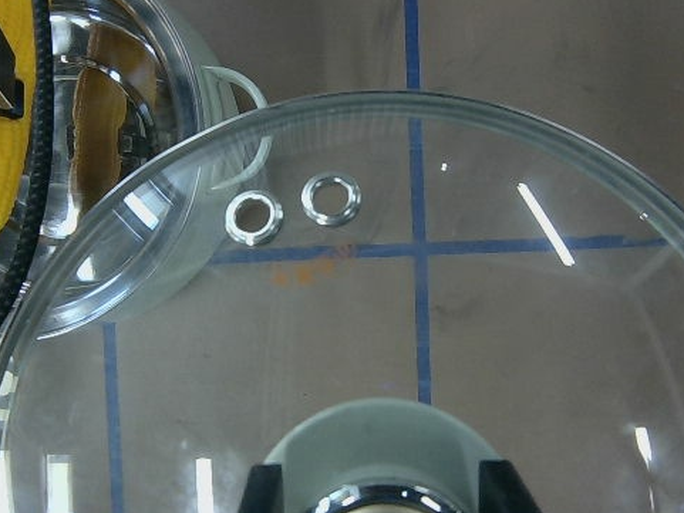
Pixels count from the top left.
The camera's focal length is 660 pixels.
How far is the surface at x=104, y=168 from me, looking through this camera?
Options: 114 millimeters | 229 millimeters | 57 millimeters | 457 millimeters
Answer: 457 millimeters
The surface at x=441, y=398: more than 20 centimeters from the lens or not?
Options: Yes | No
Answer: Yes
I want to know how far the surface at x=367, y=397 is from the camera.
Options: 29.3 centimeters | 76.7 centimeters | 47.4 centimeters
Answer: 47.4 centimeters
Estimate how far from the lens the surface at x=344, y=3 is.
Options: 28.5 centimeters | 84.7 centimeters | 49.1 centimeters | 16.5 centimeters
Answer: 49.1 centimeters
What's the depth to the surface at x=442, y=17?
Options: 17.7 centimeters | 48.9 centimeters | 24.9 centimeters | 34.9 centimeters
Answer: 48.9 centimeters
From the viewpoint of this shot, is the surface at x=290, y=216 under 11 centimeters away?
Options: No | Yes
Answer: No
